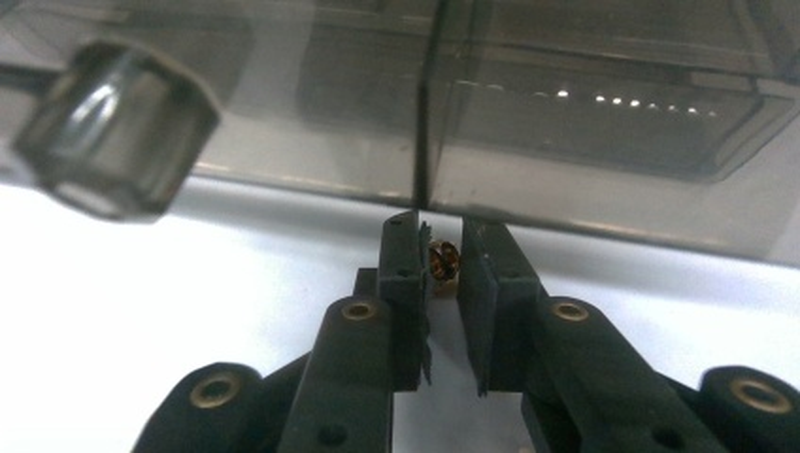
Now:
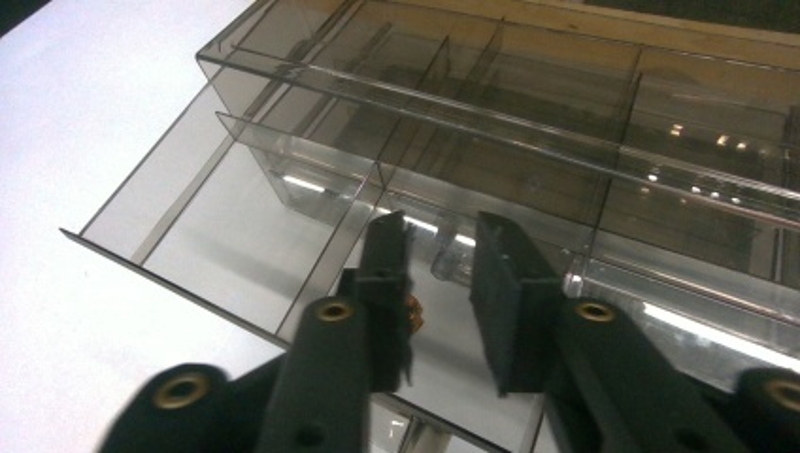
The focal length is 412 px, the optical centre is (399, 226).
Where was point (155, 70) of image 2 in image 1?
out of view
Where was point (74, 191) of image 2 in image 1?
out of view
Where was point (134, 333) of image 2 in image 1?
out of view
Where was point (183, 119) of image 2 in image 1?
out of view
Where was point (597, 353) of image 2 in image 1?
on the gripper
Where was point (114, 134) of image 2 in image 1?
out of view
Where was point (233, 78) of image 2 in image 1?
out of view
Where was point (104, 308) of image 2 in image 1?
out of view
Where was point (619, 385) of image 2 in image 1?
on the gripper
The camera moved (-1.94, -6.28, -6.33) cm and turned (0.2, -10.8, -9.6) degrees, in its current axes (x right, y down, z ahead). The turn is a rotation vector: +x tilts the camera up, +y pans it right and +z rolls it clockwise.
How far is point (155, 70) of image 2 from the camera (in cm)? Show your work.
Match in image 1: out of view, so can't triangulate
Depth by eye ≈ 33.3 cm
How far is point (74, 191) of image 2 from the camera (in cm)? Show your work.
Match in image 1: out of view, so can't triangulate
Depth by eye ≈ 27.2 cm
